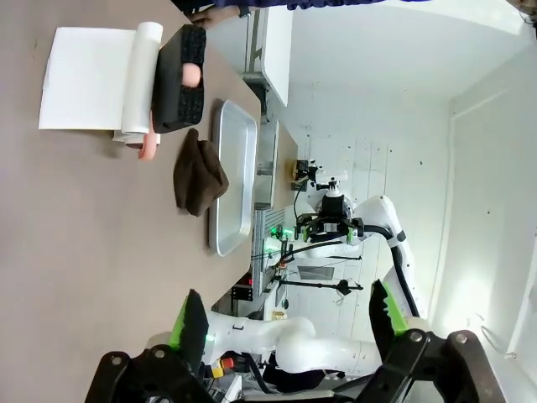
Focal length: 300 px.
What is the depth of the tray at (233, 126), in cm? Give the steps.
True span ≈ 36.8 cm
Edges: (229, 251), (236, 105)
Span in pixels = sqrt((236 - 229)^2 + (251 - 105)^2) = 146 px
Distance = focal length * true span / span in pixels = 300 * 36.8 / 146 = 75.6 cm
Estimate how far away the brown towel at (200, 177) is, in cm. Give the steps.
True span ≈ 12.5 cm
Edges: (188, 211), (212, 146)
Span in pixels = sqrt((212 - 188)^2 + (211 - 146)^2) = 69 px
Distance = focal length * true span / span in pixels = 300 * 12.5 / 69 = 54.3 cm
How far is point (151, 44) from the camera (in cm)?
23.4
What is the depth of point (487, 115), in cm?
239.1
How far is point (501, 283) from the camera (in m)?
2.04
